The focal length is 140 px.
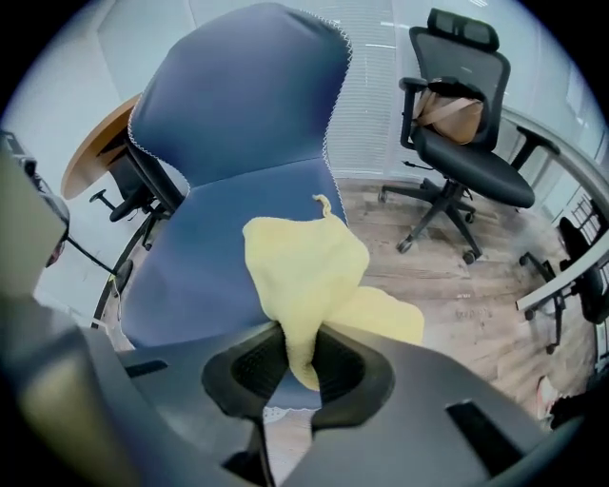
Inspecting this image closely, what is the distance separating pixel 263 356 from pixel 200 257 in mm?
167

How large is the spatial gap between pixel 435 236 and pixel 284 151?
2.620 ft

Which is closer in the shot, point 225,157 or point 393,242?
point 225,157

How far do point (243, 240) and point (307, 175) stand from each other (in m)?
0.163

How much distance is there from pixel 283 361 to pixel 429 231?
0.865m

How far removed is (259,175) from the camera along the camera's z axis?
0.276 m

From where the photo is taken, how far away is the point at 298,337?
0.093 meters

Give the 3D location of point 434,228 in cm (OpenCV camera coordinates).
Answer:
(69.5, -10.4, 61.3)

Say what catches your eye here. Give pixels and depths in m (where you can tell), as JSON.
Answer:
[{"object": "black office chair", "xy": [466, 153]}, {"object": "seat", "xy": [200, 257], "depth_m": 0.174}, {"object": "cloth", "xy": [304, 267]}]

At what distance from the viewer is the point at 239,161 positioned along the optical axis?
270 millimetres

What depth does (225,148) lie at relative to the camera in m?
0.247

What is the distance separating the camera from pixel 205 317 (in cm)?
12.5

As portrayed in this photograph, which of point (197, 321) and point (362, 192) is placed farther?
point (362, 192)

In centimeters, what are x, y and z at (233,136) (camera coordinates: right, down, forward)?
(-14.3, -22.5, 22.8)

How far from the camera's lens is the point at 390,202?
0.774 meters

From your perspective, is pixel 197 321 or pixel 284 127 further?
pixel 284 127

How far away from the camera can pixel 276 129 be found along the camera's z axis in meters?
0.222

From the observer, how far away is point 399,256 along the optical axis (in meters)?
0.575
